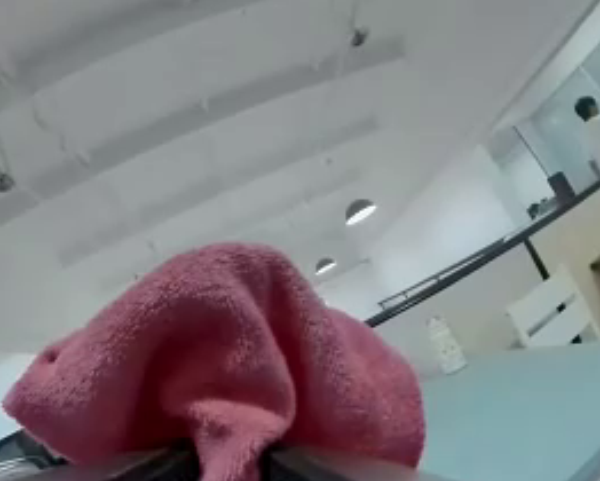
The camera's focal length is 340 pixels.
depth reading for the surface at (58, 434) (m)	0.07
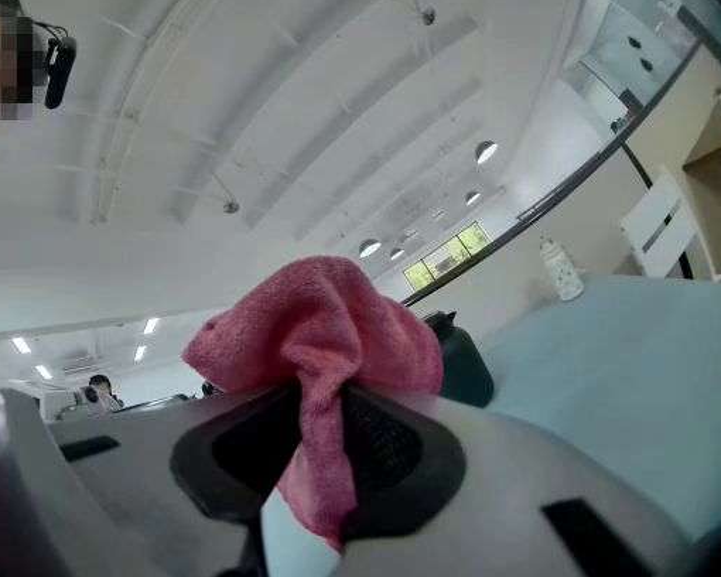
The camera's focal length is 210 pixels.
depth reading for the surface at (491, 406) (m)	0.39
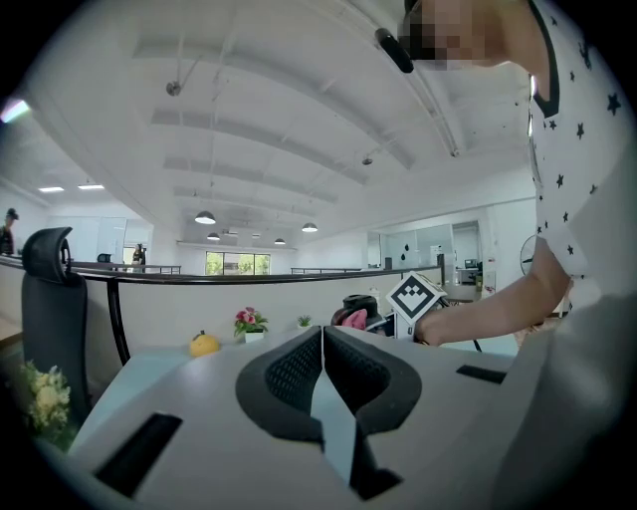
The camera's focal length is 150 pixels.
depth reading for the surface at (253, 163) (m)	3.44
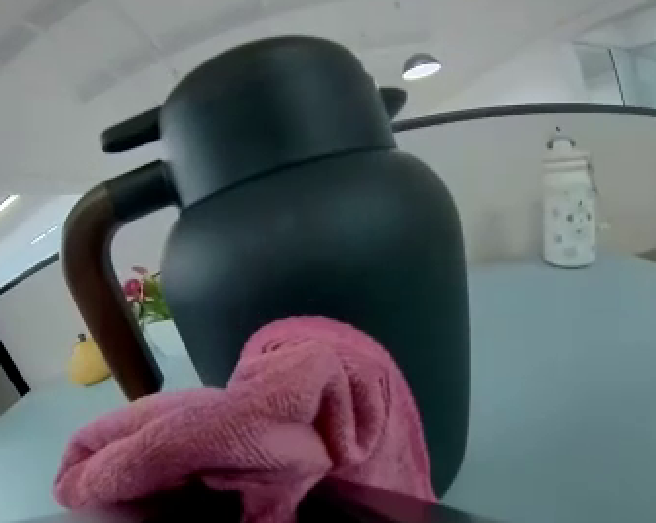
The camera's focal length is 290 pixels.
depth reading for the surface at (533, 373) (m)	0.22
